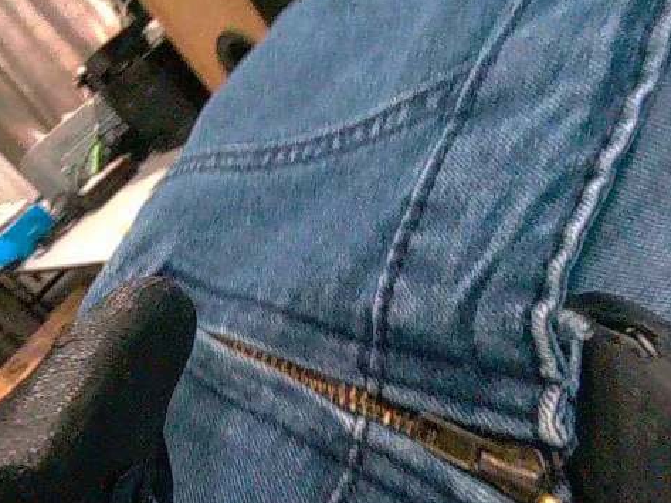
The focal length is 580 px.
### The spot at pixel [271, 372] — depth, in cm?
about 11 centimeters

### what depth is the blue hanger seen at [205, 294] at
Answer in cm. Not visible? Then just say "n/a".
n/a

### How much distance separates the camera from the zipper seen at [396, 421], in cm? Not visible? Then just say "n/a".
about 9 centimeters

### Report the point-to-point distance between the spot at pixel [365, 279] and the spot at pixel [216, 274]. Answer in cm.
about 5 centimeters

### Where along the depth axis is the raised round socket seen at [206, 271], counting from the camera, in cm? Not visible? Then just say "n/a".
n/a

